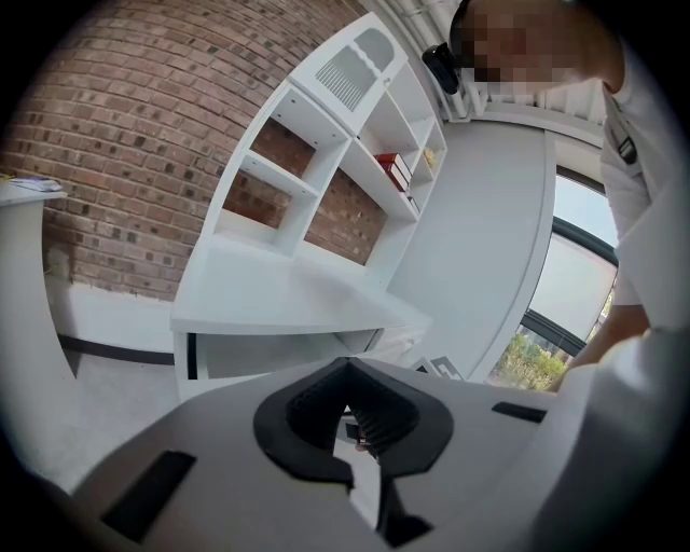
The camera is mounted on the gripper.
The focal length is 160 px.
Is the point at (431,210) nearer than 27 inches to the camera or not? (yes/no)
no
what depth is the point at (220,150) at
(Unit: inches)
The camera depth at the point at (220,150) is 17.7 inches.
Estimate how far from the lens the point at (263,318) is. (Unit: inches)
The camera is separated from the point at (263,318) by 7.1 inches.
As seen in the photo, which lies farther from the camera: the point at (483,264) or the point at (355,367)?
Of the two, the point at (483,264) and the point at (355,367), the farther is the point at (483,264).
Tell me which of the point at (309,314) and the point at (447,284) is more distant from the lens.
Between the point at (309,314) and the point at (447,284), the object deeper in the scene is the point at (447,284).
